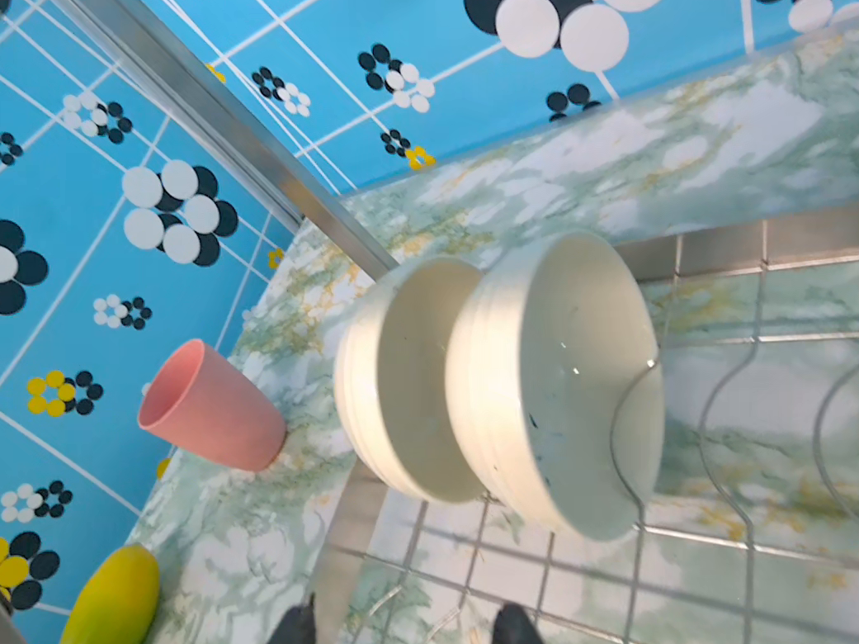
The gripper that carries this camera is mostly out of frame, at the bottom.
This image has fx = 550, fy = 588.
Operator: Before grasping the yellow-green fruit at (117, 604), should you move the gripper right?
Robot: Nope
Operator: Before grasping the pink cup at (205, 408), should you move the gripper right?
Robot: Nope
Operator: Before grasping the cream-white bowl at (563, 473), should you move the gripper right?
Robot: Yep
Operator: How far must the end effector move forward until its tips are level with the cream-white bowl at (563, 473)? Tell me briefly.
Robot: 0.105 m.
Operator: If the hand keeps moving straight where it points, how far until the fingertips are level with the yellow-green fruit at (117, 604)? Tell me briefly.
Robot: The yellow-green fruit at (117, 604): 0.240 m.
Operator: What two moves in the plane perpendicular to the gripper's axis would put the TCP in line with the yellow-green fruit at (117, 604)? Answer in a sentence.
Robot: You'd move 0.221 m to the left and 0.304 m down.
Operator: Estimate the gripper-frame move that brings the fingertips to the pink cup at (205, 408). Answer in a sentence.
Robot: The TCP reaches the pink cup at (205, 408) after a tool-frame translation of 0.147 m to the left, 0.166 m down and 0.301 m forward.
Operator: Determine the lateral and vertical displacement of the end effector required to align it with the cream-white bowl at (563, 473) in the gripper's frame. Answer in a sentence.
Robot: To line the gripper up with the cream-white bowl at (563, 473) in its own frame, it should move 0.067 m to the right and 0.057 m down.
